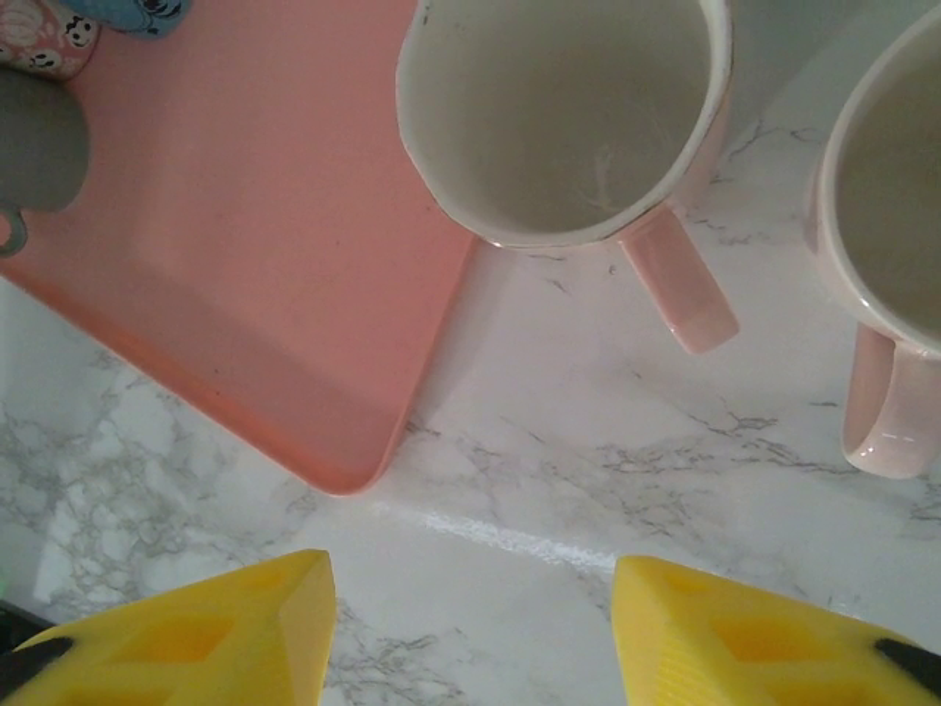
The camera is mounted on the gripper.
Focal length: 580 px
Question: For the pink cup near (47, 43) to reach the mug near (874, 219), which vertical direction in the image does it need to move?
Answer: down

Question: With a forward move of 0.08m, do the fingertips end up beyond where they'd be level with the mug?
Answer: nope

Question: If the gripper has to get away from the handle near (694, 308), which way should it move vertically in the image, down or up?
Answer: down

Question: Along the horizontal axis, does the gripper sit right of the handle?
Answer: nope

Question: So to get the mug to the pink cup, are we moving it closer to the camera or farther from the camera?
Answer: farther

